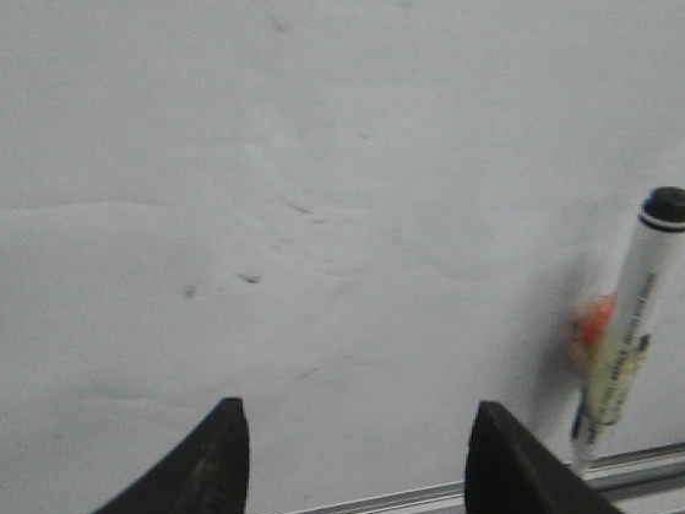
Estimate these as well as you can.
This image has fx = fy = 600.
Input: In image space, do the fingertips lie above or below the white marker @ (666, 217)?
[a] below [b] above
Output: [a]
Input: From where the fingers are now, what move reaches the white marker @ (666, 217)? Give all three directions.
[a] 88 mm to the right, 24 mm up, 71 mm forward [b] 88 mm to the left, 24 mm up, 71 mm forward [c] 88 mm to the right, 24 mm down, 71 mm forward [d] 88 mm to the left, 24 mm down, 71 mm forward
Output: [a]
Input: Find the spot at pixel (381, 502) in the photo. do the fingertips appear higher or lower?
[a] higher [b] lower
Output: [a]
